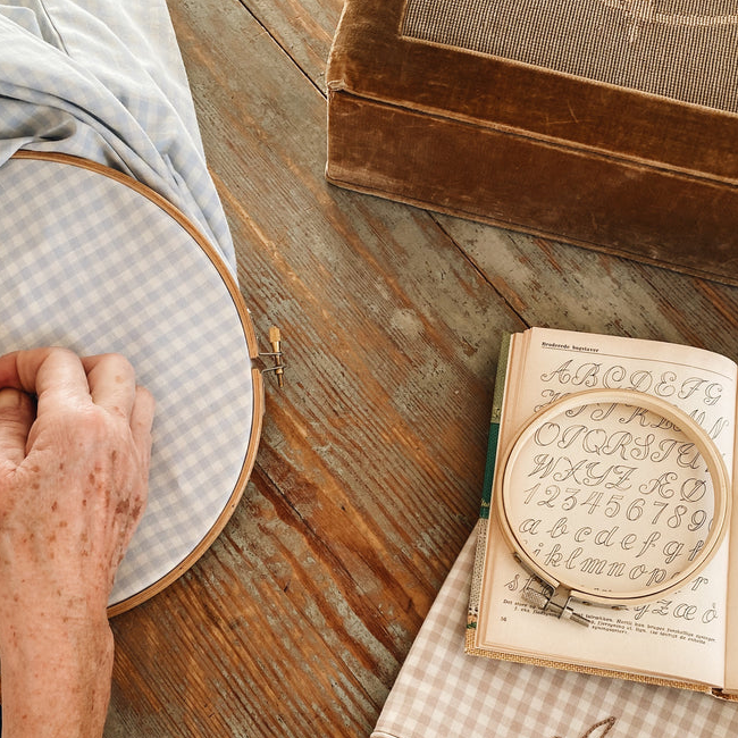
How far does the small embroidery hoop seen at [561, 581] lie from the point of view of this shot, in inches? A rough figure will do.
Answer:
21
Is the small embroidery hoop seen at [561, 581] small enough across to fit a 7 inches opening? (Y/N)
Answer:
Y
